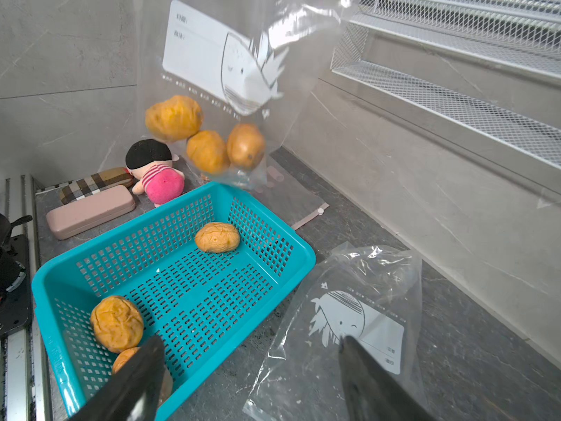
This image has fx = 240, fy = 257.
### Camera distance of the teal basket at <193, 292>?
421 mm

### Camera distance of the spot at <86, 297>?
350 mm

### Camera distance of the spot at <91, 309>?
356 mm

